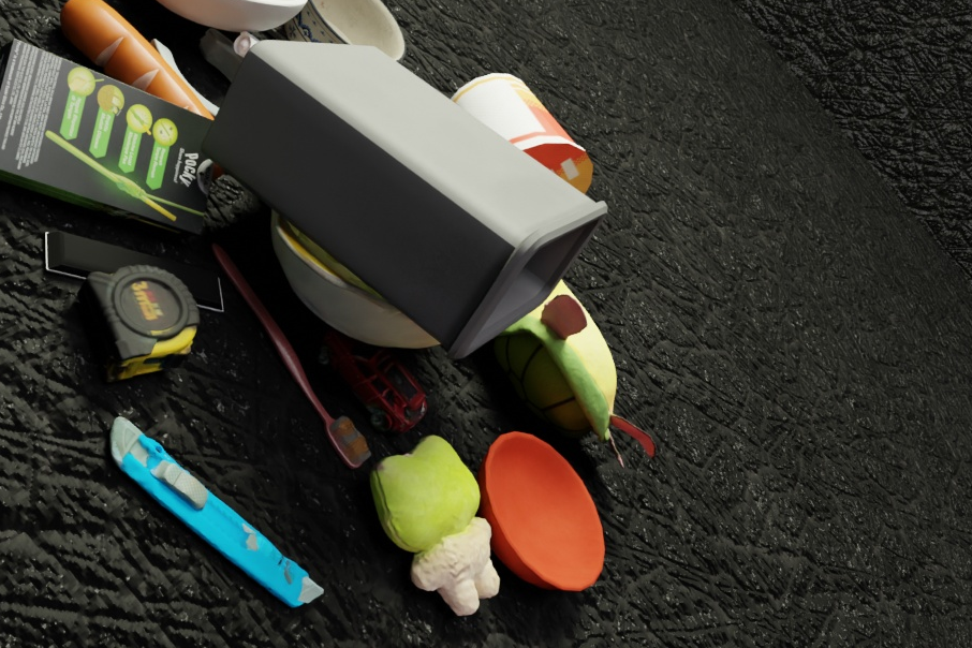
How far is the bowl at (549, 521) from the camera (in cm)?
72.7
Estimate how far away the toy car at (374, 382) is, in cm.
70.2
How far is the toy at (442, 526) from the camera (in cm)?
65.3
